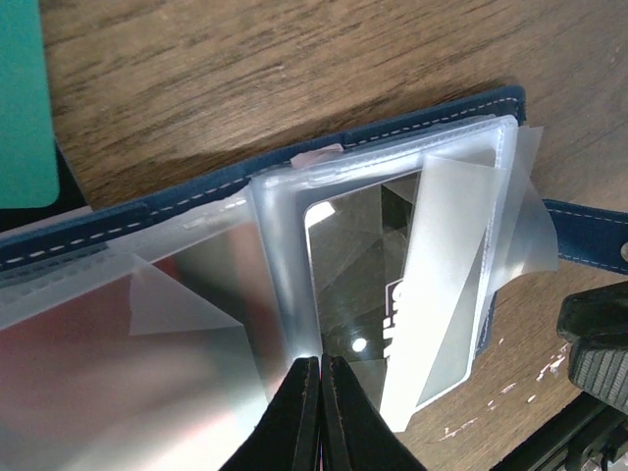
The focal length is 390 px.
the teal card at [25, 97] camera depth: 0.058 m
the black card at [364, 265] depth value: 0.089 m
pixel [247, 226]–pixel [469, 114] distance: 0.065 m
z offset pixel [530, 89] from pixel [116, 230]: 0.039 m
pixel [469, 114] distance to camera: 0.099 m
